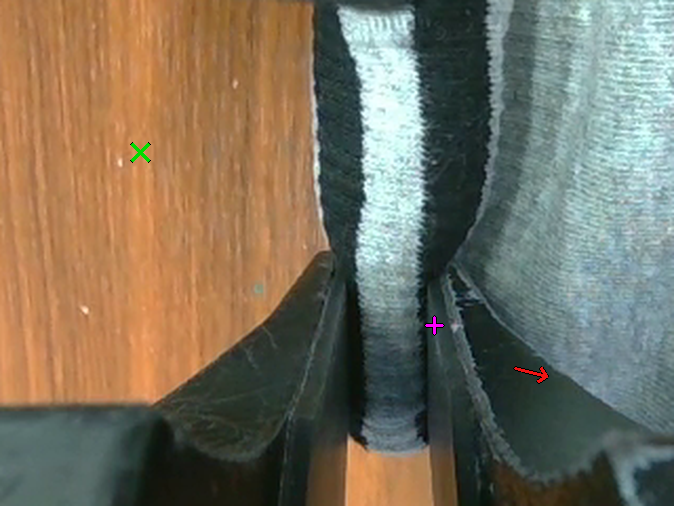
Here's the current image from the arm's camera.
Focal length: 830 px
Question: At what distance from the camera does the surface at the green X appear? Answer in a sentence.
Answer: In camera coordinates, the surface at the green X has a depth of 20.9 centimeters.

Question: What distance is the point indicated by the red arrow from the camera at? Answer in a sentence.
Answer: The point indicated by the red arrow appears at a camera distance of 9.0 centimeters.

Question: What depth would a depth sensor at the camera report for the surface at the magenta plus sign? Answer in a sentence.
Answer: From where the picture was taken, the surface at the magenta plus sign is about 10.9 centimeters away.

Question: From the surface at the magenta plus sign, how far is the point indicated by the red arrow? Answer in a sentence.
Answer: From the surface at the magenta plus sign to the point indicated by the red arrow it is 2.2 centimeters.

